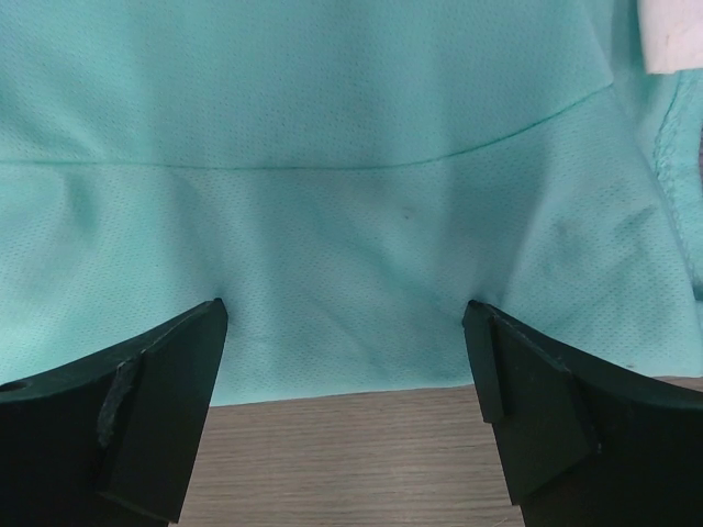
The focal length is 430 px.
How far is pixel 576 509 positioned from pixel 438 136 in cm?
9.7

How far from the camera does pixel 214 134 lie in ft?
0.429

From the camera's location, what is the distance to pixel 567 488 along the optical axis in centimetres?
8.2

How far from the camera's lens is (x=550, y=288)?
14.0cm

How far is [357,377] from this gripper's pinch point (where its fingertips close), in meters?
0.025

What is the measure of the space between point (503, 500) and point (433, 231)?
0.126m

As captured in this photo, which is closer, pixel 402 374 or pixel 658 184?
pixel 658 184

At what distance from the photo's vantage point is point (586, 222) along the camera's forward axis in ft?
0.428

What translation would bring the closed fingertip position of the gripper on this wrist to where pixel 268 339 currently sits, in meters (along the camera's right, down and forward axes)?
(-0.027, 0.009, 0.002)

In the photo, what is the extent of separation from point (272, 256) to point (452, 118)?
7.0 cm

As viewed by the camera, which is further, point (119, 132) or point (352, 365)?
point (352, 365)

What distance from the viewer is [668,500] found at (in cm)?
6.0

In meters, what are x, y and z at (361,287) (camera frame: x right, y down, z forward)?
(0.003, 0.008, 0.144)

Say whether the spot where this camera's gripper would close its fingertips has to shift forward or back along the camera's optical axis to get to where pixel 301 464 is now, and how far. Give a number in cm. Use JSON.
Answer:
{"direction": "forward", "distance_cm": 3.3}

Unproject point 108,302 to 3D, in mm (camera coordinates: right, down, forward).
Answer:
(-86, 14, 149)

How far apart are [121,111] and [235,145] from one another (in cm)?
3.6

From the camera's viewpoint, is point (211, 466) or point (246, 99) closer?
point (246, 99)

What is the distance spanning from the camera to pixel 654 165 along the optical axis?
0.126 meters

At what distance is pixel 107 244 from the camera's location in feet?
0.472

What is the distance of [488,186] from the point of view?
13.0 cm

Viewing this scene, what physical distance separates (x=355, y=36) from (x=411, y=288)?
78 mm

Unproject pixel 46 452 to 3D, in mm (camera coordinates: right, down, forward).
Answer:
(-46, 28, 63)

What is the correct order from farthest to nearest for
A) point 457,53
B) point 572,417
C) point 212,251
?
point 212,251 → point 457,53 → point 572,417

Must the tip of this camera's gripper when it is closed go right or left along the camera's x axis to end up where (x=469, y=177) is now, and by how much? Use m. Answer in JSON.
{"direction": "right", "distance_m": 0.038}

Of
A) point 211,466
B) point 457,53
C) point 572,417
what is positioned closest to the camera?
point 572,417

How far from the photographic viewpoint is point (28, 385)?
75 mm

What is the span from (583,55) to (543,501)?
0.112 metres
